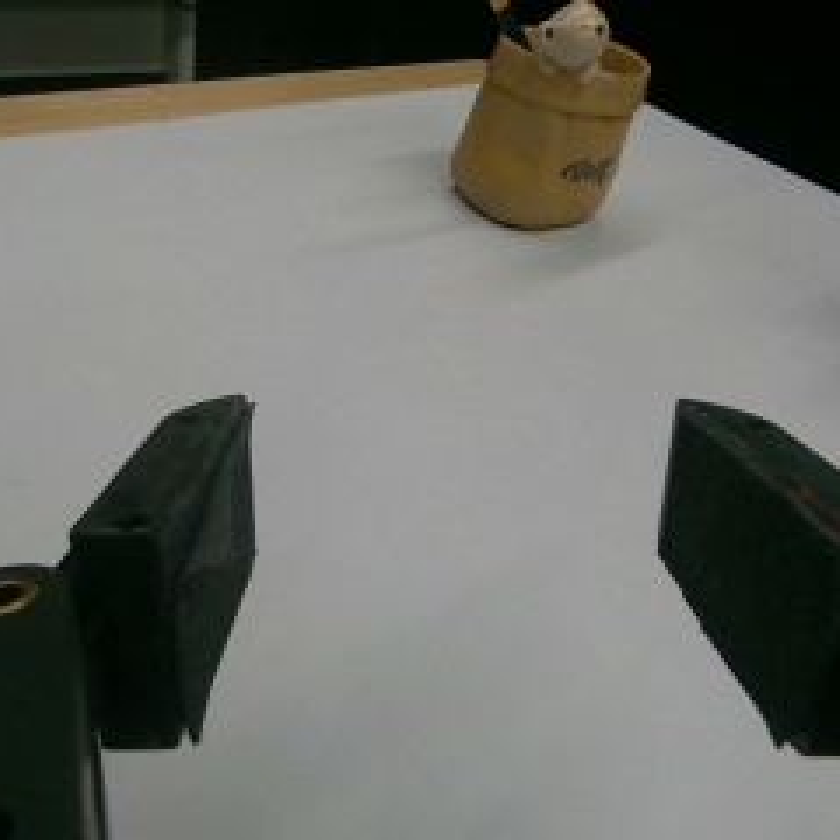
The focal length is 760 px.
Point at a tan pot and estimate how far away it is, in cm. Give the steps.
Pixel: (537, 159)
Edge pixels: (477, 102), (621, 157)
Size in pixels = √((621 - 477)² + (157 - 102)²) = 154 px
Real size ≈ 7.6 cm
Distance = focal length × real size / size in pixels = 760 × 7.6 / 154 = 37.5 cm
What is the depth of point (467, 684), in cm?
18.5
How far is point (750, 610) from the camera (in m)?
0.084
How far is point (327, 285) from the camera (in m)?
0.310
